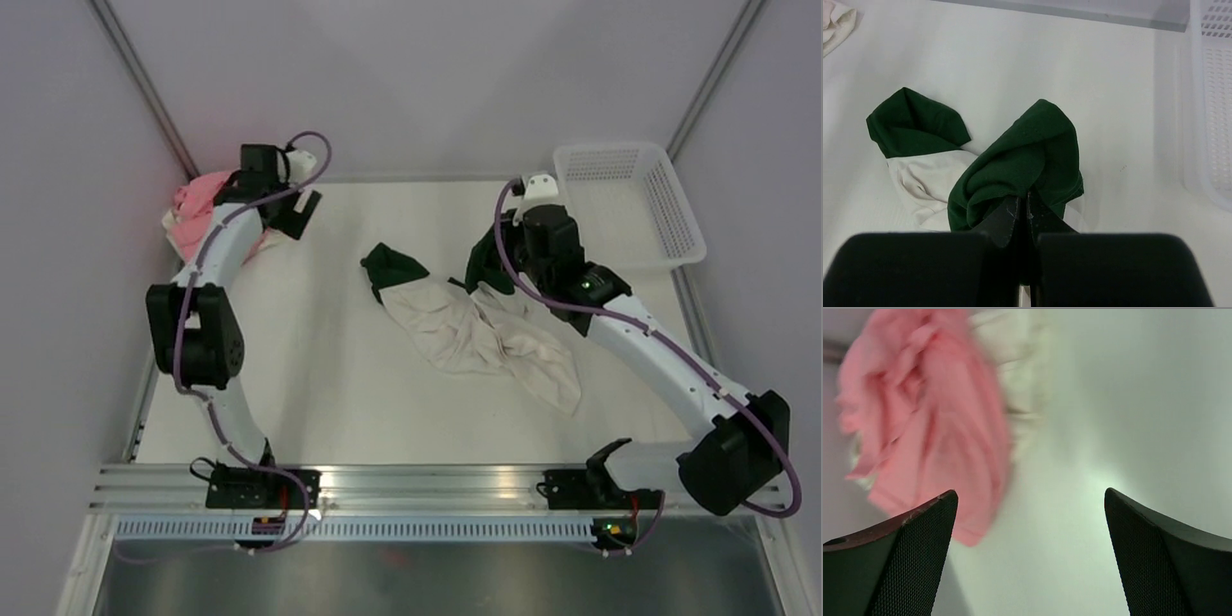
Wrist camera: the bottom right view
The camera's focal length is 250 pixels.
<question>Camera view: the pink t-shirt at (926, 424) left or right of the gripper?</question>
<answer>I'd say left.</answer>
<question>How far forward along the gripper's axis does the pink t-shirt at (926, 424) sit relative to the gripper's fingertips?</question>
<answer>Estimated 12.7 centimeters.</answer>
